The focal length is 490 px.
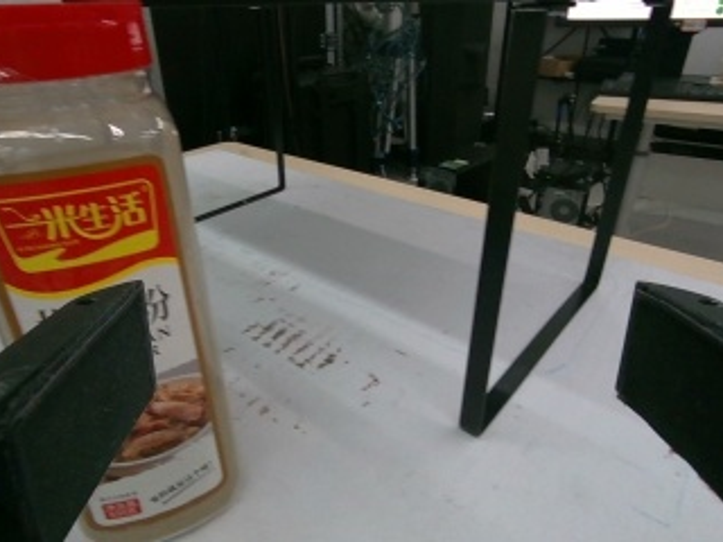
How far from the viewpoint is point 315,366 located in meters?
0.31

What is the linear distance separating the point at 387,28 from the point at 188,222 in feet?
7.98

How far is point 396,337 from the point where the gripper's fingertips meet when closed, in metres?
0.22

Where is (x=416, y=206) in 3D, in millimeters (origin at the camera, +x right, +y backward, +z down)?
(59, -537, -70)

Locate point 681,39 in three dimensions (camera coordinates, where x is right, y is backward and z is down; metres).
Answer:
(0.864, -1.361, -0.627)

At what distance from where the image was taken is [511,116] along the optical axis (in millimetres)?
180

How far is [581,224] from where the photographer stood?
1608mm

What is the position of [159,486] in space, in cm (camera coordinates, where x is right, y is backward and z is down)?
(-8.1, -19.1, 8.6)

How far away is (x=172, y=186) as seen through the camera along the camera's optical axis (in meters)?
0.16

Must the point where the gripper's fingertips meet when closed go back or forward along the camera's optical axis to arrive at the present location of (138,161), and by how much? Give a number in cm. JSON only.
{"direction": "forward", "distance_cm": 3.5}

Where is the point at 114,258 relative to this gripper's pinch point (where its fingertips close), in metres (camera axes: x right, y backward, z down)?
(-0.083, -0.041, -0.010)

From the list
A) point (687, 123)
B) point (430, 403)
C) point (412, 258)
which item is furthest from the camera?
point (687, 123)

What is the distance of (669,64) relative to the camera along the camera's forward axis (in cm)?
139.8

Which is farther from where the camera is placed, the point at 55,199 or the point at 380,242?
the point at 380,242

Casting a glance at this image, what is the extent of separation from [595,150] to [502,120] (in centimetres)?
202.3

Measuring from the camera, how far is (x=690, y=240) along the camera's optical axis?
1608mm

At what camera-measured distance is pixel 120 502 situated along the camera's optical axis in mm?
187

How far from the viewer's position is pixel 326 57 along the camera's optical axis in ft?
7.75

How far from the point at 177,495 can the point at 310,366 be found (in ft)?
0.40

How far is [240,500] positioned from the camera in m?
0.23

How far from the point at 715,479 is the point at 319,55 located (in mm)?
2495

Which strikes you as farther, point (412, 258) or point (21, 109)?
point (412, 258)

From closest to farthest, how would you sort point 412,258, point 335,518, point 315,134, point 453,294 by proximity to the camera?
point 335,518, point 453,294, point 412,258, point 315,134

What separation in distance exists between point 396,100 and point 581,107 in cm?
109.2

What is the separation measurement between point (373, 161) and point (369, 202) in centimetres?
198.9

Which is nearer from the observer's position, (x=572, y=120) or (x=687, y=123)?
(x=687, y=123)

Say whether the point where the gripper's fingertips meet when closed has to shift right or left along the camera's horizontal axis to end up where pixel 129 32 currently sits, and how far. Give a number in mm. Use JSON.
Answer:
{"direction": "left", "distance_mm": 73}
